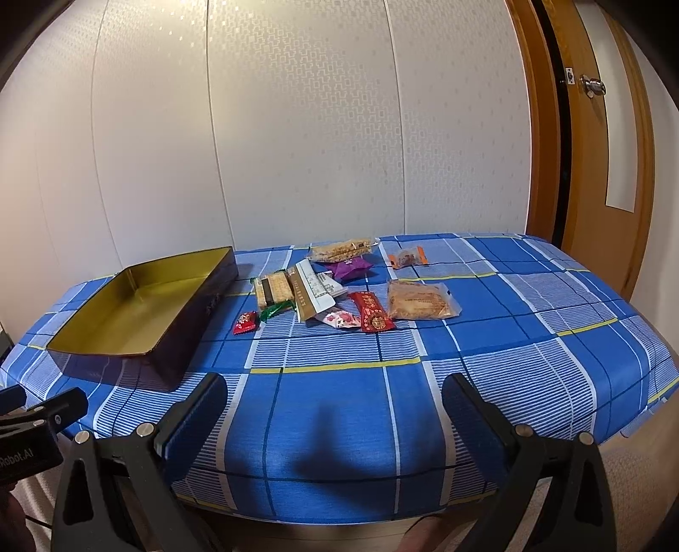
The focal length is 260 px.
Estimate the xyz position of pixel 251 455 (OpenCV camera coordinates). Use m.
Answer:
(-0.060, 0.117, 0.159)

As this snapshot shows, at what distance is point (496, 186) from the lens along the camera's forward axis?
498mm

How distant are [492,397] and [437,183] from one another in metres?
0.473

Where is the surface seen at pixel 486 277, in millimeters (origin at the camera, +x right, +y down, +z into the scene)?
(232, -27, 346)

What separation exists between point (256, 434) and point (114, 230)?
0.701 metres

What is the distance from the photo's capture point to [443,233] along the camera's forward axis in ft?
1.678

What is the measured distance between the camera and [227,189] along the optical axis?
1.637 feet

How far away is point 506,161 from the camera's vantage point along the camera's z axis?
1.518 feet

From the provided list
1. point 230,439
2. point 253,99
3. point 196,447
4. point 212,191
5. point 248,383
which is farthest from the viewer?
point 212,191

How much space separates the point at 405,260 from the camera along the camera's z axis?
39.2cm

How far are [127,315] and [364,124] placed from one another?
0.580m

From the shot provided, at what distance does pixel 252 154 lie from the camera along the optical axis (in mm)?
464

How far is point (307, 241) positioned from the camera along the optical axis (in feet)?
1.853

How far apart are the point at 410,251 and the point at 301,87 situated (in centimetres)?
39.0

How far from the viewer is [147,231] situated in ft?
1.731

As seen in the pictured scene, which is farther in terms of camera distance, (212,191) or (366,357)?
(212,191)

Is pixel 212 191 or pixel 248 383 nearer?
pixel 248 383
